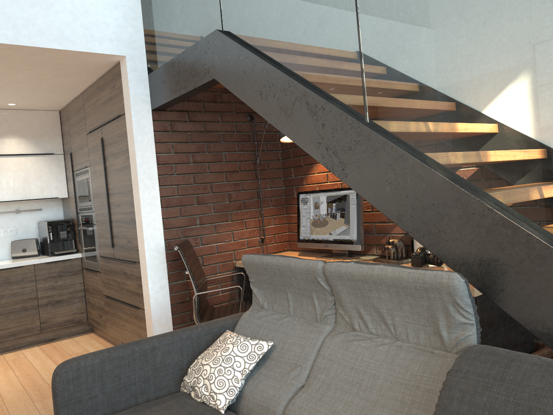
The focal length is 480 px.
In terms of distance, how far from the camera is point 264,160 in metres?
4.27

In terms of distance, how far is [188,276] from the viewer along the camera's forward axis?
3.78 meters

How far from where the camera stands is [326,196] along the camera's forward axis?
146 inches

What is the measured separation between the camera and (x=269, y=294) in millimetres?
2431

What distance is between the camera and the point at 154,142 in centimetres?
366

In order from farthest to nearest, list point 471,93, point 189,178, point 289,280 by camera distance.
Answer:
point 189,178, point 289,280, point 471,93

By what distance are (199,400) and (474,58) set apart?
5.75ft

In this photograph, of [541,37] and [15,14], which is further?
[15,14]

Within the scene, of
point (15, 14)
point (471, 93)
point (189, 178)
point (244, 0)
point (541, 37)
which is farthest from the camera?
point (189, 178)

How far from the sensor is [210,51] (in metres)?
2.86

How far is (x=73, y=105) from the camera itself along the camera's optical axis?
15.6 feet

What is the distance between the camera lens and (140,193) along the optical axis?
3568 mm

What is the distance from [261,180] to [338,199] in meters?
0.89

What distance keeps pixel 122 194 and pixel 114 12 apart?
1.36 m

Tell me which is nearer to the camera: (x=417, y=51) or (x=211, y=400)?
(x=417, y=51)

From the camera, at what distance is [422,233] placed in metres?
1.78

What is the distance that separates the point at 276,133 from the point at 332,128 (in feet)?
7.53

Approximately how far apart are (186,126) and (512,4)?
2.74 metres

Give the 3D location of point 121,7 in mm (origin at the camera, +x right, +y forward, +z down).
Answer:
(-1143, 3525, -1469)

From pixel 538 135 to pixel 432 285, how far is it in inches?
22.2

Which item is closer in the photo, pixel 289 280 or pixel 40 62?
pixel 289 280

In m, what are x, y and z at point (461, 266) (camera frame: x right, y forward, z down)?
(0.64, 1.66, 0.20)

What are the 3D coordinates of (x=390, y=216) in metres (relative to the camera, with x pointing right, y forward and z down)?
(0.45, 1.89, 0.04)
